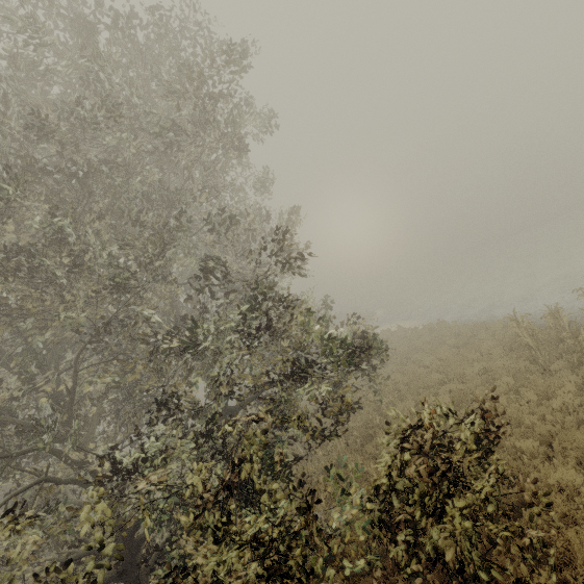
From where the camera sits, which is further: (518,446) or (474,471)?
(518,446)

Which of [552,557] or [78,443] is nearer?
[552,557]

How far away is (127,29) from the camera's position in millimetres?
7987

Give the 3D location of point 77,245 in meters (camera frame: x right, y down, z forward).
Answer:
(-3.60, -0.80, 5.72)

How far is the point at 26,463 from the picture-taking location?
31.4ft

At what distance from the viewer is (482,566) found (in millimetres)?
4463

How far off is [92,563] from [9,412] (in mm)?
5723

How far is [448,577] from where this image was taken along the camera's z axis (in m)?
5.68

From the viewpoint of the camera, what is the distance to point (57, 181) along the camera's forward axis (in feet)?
22.5

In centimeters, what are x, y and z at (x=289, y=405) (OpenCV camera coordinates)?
(-2, 241, 720)

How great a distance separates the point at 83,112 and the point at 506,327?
63.8 feet

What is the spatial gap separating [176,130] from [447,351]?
15792 millimetres

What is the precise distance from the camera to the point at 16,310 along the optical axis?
5.84 m

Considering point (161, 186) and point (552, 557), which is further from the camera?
point (161, 186)

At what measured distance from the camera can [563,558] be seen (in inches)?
214

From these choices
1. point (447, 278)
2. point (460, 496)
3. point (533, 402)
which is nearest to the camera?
point (460, 496)

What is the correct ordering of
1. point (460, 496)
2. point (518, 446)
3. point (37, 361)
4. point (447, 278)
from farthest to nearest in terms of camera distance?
point (447, 278), point (518, 446), point (37, 361), point (460, 496)

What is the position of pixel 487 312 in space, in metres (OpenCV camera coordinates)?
(13.30, 1.37, 22.19)

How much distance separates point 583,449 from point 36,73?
15.0 m

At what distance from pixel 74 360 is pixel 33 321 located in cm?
112
